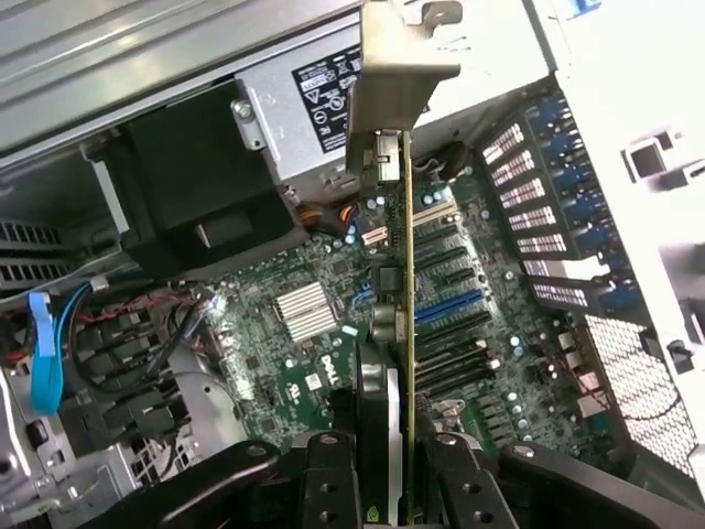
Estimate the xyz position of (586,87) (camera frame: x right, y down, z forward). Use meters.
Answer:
(0.129, -0.100, 0.235)

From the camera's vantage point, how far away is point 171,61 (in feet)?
0.800

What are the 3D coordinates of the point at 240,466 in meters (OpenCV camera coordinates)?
(-0.023, 0.042, 0.091)

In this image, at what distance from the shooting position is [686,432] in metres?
0.273

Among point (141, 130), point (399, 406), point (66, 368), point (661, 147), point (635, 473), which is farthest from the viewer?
point (661, 147)

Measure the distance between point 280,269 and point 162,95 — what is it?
7.07 inches

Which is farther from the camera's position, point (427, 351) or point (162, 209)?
point (427, 351)

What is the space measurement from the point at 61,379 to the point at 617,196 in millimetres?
365

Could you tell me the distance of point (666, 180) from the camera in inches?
15.38

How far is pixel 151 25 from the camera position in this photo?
9.56 inches

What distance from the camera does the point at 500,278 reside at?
0.386 metres

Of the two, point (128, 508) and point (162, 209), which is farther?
point (162, 209)

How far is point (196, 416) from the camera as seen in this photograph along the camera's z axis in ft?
1.329

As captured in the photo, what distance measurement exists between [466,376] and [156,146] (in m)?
0.303

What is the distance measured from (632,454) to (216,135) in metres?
0.395

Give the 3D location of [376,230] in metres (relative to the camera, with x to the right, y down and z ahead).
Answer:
(0.021, -0.034, 0.374)

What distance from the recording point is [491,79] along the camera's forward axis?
0.241m

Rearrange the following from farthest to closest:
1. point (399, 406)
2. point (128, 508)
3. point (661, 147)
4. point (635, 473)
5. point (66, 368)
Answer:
1. point (661, 147)
2. point (635, 473)
3. point (66, 368)
4. point (399, 406)
5. point (128, 508)

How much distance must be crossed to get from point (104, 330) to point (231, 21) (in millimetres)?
230

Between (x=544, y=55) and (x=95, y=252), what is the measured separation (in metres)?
0.402

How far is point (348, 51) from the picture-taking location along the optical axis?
9.54 inches

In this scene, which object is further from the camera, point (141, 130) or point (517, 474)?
point (141, 130)

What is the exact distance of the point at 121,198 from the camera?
256mm
